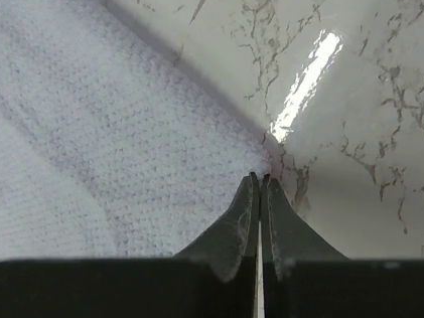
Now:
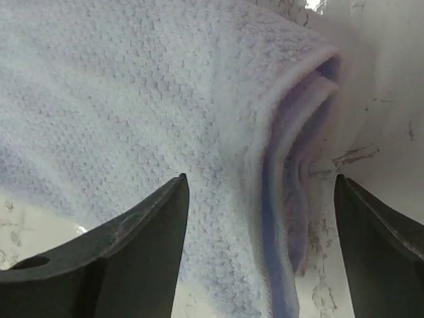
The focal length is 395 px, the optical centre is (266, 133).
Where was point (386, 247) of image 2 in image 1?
on the gripper
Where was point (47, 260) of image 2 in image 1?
on the gripper
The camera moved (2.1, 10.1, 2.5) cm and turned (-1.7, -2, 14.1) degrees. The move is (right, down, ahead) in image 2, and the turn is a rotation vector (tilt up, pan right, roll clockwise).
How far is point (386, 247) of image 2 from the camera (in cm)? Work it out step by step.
Match in image 1: it moves with the camera, so can't triangulate
Estimated depth ≈ 8.9 cm
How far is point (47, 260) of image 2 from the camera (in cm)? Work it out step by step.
Match in image 1: it moves with the camera, so can't triangulate
Estimated depth ≈ 7.6 cm
